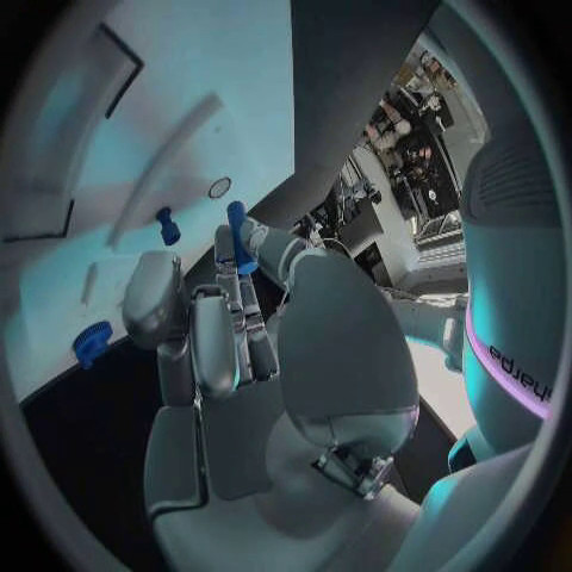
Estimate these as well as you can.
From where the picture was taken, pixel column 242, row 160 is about 12 cm away.
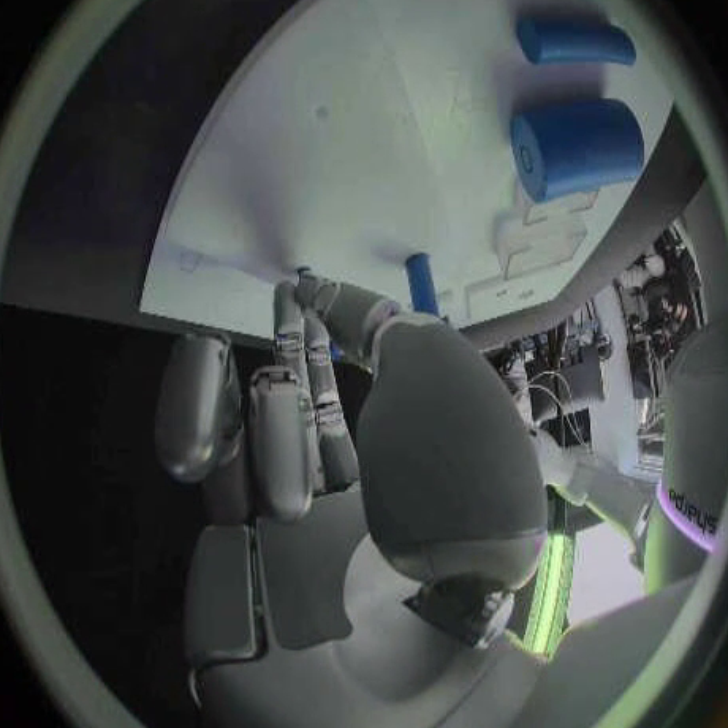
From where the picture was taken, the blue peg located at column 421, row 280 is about 13 cm away.
